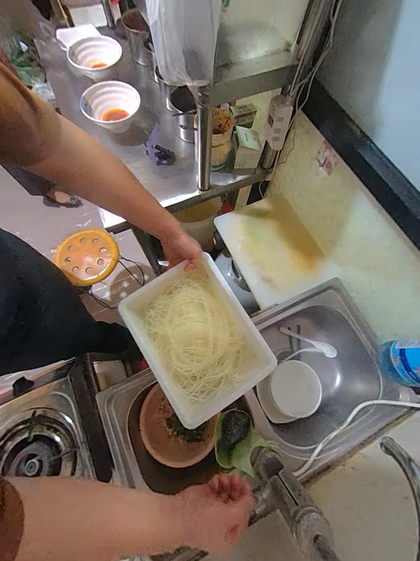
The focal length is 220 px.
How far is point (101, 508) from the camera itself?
314 millimetres

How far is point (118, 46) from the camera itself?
79.7cm

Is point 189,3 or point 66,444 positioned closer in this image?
point 189,3

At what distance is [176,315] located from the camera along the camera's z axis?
0.503 meters

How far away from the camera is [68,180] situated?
0.347 m

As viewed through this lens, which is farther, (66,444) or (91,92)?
(91,92)

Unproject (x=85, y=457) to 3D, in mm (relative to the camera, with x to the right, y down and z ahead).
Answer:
(-333, 474, 589)

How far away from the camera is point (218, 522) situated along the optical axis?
339 millimetres

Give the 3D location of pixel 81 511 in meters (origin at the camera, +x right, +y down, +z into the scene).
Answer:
(-0.179, 0.320, 0.306)

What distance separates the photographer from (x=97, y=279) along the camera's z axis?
1.034 meters

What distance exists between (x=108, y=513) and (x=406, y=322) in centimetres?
78.8

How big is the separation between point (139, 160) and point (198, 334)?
0.623 m

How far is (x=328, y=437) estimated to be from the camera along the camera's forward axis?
0.548m

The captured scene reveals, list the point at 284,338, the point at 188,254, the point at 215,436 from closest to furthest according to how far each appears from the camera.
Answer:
the point at 188,254, the point at 215,436, the point at 284,338

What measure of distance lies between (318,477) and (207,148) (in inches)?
32.85

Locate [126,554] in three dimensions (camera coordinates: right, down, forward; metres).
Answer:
(-0.112, 0.368, 0.297)

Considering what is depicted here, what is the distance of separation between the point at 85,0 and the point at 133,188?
200.1 centimetres

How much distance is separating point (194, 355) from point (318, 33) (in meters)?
0.746

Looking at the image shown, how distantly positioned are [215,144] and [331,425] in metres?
0.892

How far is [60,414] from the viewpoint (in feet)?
2.039

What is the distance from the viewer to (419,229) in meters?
0.442

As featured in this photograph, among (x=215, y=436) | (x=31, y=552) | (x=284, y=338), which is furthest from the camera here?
(x=284, y=338)

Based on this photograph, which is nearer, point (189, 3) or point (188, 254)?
point (189, 3)
